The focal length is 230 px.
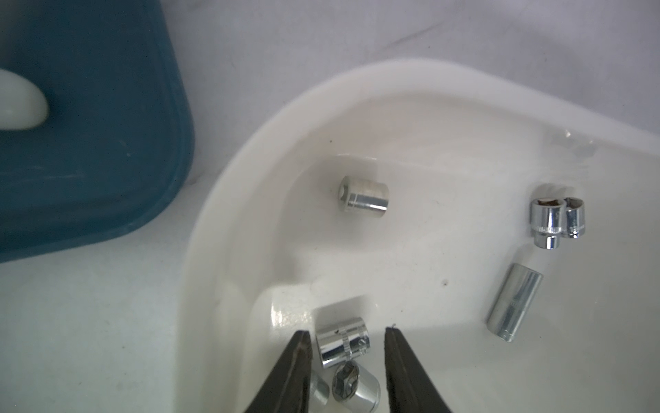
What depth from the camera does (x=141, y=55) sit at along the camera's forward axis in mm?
78

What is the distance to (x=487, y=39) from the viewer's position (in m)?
0.116

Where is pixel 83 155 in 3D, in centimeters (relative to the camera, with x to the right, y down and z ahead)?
(-8.8, -1.6, 7.9)

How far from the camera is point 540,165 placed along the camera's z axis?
14.2 cm

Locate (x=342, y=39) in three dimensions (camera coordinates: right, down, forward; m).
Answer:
(0.002, -0.066, 0.097)

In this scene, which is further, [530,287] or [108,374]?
[530,287]

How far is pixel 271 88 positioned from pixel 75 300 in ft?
0.357

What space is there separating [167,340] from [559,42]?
24.6cm

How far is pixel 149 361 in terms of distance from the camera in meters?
0.103

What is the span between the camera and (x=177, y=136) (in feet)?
0.280

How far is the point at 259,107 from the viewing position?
0.306 ft

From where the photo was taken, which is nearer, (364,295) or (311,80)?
(311,80)

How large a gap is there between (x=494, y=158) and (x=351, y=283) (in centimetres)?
10.1

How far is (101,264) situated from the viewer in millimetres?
90

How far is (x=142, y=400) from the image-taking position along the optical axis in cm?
10.6

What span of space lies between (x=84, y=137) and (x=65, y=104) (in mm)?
10

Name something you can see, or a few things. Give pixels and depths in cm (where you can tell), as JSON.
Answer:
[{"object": "knurled socket", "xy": [343, 343], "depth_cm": 12.1}, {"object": "stubby socket", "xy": [355, 391], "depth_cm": 12.3}, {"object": "short socket", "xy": [363, 197], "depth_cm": 11.0}, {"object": "white storage box", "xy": [250, 214]}, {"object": "long socket", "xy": [514, 302], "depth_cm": 15.3}, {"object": "dark-blue tray", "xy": [107, 143], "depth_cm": 8.0}]

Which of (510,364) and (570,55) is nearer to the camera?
(570,55)
